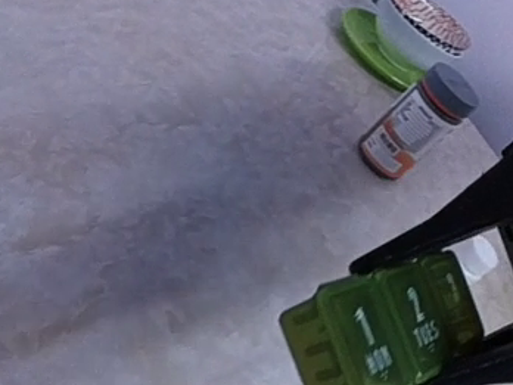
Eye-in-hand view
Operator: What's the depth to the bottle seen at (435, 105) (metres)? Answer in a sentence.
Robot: The estimated depth of the bottle seen at (435, 105) from the camera is 0.405 metres.
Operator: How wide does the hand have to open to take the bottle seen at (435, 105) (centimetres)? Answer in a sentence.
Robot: The physical width of the bottle seen at (435, 105) comes out to 4.7 centimetres.
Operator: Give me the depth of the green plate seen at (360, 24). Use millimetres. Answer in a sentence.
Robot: From the viewpoint of this photo, the green plate seen at (360, 24) is 591 millimetres away.
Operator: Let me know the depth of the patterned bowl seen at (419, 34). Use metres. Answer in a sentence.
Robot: Measured from the camera, the patterned bowl seen at (419, 34) is 0.544 metres away.
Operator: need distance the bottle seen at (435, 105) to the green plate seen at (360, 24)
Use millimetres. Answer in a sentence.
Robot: The real-world distance between the bottle seen at (435, 105) and the green plate seen at (360, 24) is approximately 251 millimetres.
